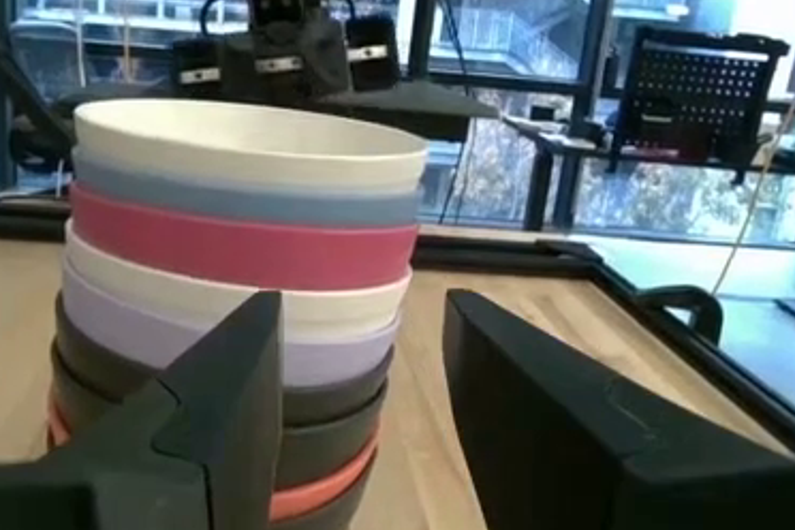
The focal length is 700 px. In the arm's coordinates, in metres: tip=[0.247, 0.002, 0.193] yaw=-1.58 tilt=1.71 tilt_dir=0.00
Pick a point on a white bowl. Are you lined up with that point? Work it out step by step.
White bowl: pixel (343, 315)
Where the gripper would land if lowered vertically: below the image
Gap right in the image ≈ 0.009 m
Gap up in the image ≈ 0.123 m
Image right, in the arm's axes = (cos(yaw), sin(yaw)) = (cos(-1.58), sin(-1.58)) = (-0.009, -1.000)
Image up, in the arm's axes = (-sin(yaw), cos(yaw)) = (1.000, -0.009)
Move = gap right × image right + gap up × image up = 0.009 × (-0.009, -1.000) + 0.123 × (1.000, -0.009) = (0.123, -0.010) m
Goal = tip + move = (0.247, 0.002) + (0.123, -0.010) = (0.370, -0.008) m
Distance to move = √(0.123² + (-0.010)²) = 0.123 m
Lined up (within 0.02 m)? 0.123 ≥ 0.02, so no
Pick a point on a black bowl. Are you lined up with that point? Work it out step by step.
Black bowl: pixel (105, 370)
Where the gripper would land if lowered vertically: below the image
Gap right in the image ≈ -0.073 m
Gap up in the image ≈ 0.130 m
Image right, in the arm's axes = (cos(yaw), sin(yaw)) = (cos(-1.58), sin(-1.58)) = (-0.009, -1.000)
Image up, in the arm's axes = (-sin(yaw), cos(yaw)) = (1.000, -0.009)
Move = gap right × image right + gap up × image up = -0.073 × (-0.009, -1.000) + 0.130 × (1.000, -0.009) = (0.131, 0.072) m
Goal = tip + move = (0.247, 0.002) + (0.131, 0.072) = (0.378, 0.074) m
Distance to move = √(0.131² + 0.072²) = 0.149 m
Lined up (within 0.02 m)? 0.149 ≥ 0.02, so no
